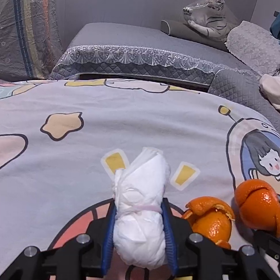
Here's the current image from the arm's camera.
<question>Edge to edge, how wide is the rolled white diaper seen at column 139, row 213, in cm? Roughly is fine. Leave out the unit.</question>
<answer>3</answer>
<question>How far does the curled orange peel seen at column 211, row 219 lie from the point of view of this shot, in cm? Roughly is fine. Leave out the unit.</question>
<answer>13</answer>
<question>Taking depth into account, what's the distance between the rolled white diaper seen at column 139, row 213 and the curled orange peel seen at column 211, row 219, in cm? Roughly is fine. Leave out the unit.</question>
<answer>7</answer>
<question>For this image, determine the depth of the rolled white diaper seen at column 139, row 213. Measure in cm. Roughly is fine. Leave out the unit.</question>
<answer>10</answer>
